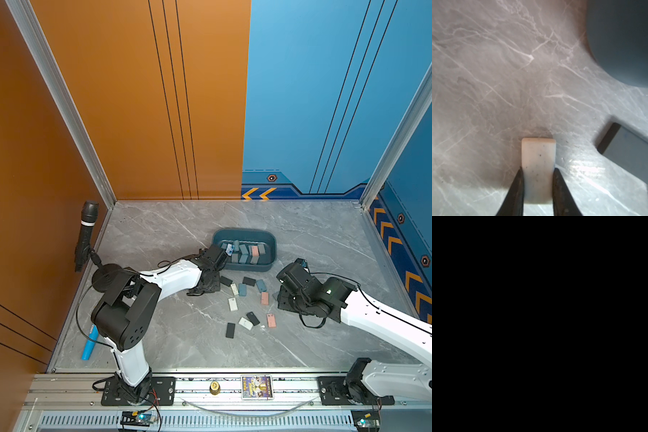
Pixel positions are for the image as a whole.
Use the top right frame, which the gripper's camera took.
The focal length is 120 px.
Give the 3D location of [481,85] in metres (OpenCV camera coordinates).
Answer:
(-0.044, -0.016, 0.091)

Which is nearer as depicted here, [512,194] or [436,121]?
[512,194]

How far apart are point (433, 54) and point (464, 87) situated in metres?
0.031

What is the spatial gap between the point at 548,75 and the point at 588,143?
5.9 centimetres

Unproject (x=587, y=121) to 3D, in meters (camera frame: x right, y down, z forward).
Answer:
(0.037, 0.010, 0.096)

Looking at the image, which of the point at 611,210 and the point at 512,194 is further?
the point at 611,210

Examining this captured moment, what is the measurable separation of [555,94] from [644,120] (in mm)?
72

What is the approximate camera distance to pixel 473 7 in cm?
8.4

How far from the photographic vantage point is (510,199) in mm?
66

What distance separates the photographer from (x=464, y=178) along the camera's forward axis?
10.1 centimetres

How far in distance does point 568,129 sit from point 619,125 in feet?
0.118

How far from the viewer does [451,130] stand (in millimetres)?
95

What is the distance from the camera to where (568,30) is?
0.285 ft

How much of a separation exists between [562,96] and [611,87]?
0.037 metres

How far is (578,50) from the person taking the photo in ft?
0.291

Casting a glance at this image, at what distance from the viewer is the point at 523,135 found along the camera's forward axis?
9.6cm

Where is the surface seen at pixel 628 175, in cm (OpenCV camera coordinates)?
(7.3, 5.2, 10.2)

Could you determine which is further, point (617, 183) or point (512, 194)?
point (617, 183)

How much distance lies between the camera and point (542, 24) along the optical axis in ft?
0.282

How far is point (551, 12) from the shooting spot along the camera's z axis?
85mm

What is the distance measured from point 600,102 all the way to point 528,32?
2.82 inches
